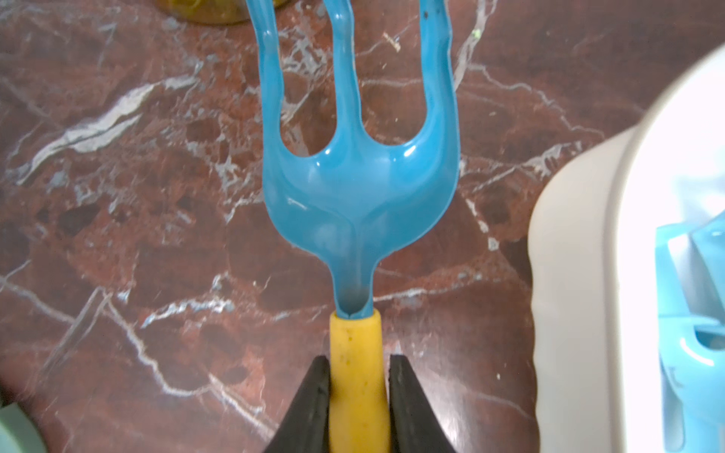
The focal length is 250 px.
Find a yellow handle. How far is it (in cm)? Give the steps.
Location: (358, 423)
Edges: (330, 382), (384, 381)
Span in the image = sqrt((384 - 330)^2 + (382 - 381)^2) = 54 px
Physical span: about 1.6 cm
Depth = focal length * physical span / span in the image = 250 * 1.6 / 54 = 7.4 cm
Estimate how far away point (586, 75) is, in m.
0.127
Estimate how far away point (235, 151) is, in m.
0.140
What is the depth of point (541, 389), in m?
0.124
